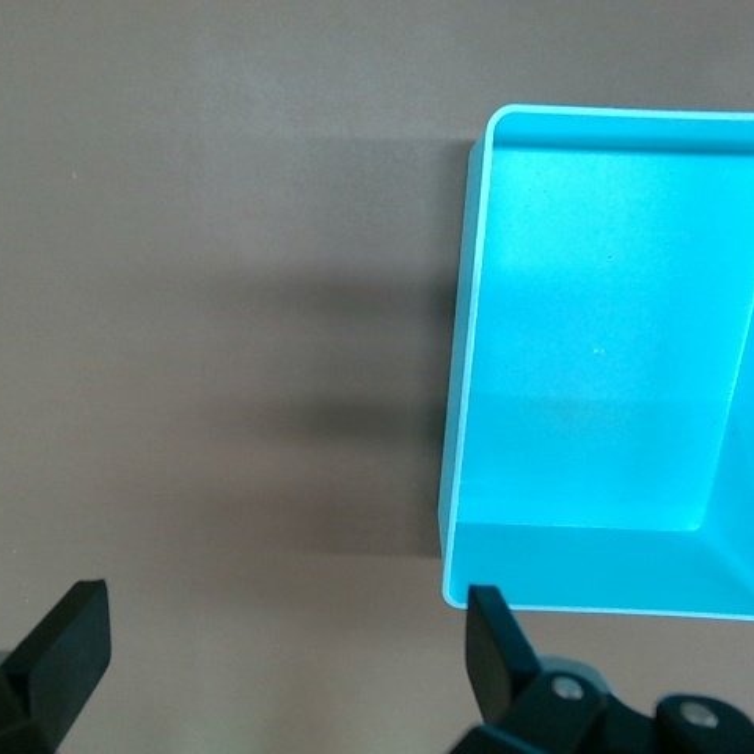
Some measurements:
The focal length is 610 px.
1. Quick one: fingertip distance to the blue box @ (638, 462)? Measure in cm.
41.8 cm
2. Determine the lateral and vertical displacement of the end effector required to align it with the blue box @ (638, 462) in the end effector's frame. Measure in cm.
right: 26.2 cm, down: 4.6 cm
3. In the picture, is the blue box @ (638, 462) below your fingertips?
no
